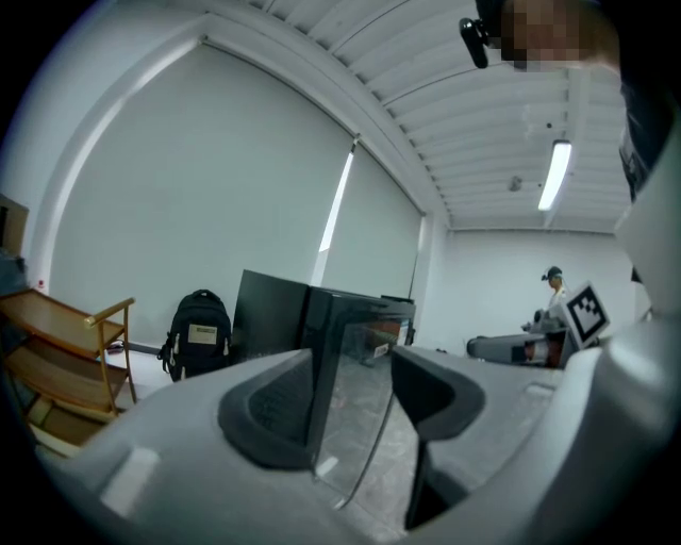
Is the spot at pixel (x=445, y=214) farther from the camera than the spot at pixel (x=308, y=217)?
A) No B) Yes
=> B
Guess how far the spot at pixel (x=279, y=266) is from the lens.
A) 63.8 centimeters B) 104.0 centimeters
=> B
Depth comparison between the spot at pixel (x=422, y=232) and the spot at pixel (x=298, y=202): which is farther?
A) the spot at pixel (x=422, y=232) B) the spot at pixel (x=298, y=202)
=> A
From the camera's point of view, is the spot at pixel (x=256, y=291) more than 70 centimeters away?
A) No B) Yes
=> A
